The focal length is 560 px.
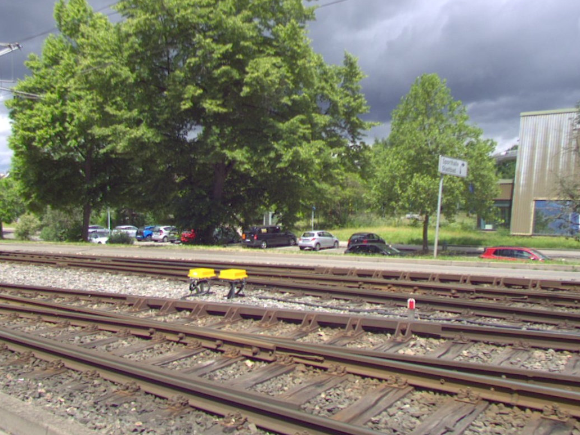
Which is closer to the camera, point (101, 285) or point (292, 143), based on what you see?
point (101, 285)

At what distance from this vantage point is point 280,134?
2242cm

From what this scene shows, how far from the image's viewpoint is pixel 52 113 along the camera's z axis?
28.0 metres

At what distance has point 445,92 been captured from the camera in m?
37.5

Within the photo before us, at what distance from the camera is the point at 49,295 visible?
10059 mm

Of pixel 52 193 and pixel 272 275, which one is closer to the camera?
pixel 272 275

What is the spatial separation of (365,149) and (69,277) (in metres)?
17.9

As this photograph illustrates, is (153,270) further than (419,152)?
No

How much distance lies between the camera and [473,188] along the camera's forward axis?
4166 cm

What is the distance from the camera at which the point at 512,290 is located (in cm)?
901

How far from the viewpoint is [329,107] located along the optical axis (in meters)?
27.8

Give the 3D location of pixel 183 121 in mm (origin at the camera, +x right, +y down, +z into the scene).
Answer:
(-4537, -3941, 23425)

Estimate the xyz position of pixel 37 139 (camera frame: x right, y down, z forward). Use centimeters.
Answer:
(-1299, -391, 2790)

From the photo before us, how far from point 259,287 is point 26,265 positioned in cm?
983

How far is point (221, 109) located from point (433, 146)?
19.1 meters

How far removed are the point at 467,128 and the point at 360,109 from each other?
50.7 feet

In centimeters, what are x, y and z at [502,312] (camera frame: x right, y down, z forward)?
(278, 122, 767)

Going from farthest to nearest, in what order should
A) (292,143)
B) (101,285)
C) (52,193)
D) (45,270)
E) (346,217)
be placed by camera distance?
(346,217)
(52,193)
(292,143)
(45,270)
(101,285)

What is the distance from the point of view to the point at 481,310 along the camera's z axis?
7.77 m

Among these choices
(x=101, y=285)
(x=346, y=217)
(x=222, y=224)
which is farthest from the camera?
(x=346, y=217)

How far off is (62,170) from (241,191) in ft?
37.4

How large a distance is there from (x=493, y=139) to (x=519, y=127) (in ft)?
36.1

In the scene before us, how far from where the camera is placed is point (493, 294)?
30.2ft
